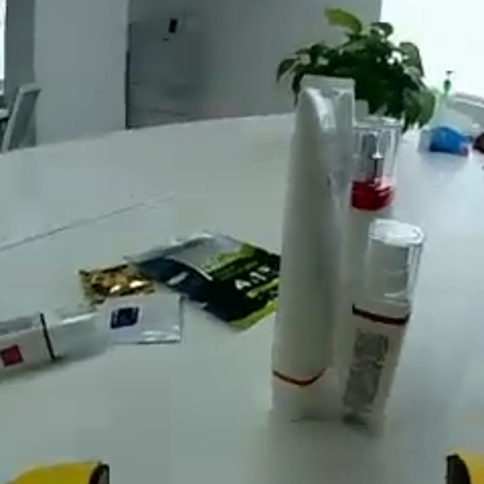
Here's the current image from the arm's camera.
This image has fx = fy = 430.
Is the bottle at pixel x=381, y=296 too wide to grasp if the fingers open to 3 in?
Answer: no
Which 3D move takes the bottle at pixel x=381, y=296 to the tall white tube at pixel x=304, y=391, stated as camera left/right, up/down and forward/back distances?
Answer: left: 1.3 in; down: 2.2 in; forward: 1.3 in
